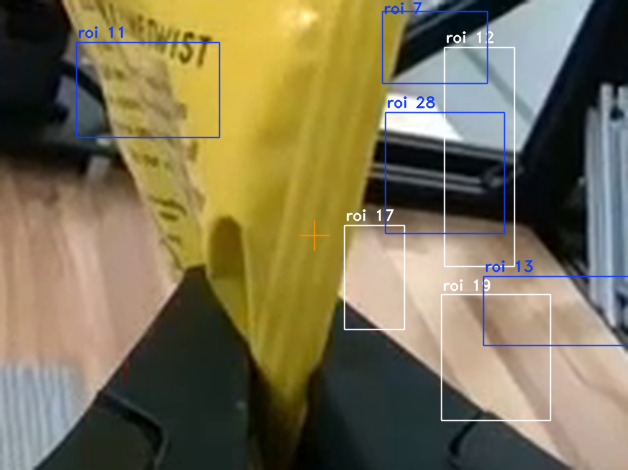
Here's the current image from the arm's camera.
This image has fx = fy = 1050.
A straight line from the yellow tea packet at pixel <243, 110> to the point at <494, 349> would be 53.3 centimeters long.
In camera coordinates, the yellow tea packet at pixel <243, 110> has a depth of 9.4 centimeters.
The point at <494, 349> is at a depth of 61.2 centimeters.
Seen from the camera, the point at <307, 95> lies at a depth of 8.7 centimeters.
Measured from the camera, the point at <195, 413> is 7.5 centimeters away.
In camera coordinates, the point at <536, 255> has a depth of 72.7 centimeters.
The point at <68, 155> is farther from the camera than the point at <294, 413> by 52.5 centimeters.
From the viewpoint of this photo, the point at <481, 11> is 64.9 centimeters away.
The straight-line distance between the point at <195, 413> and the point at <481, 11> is 60.3 centimeters.
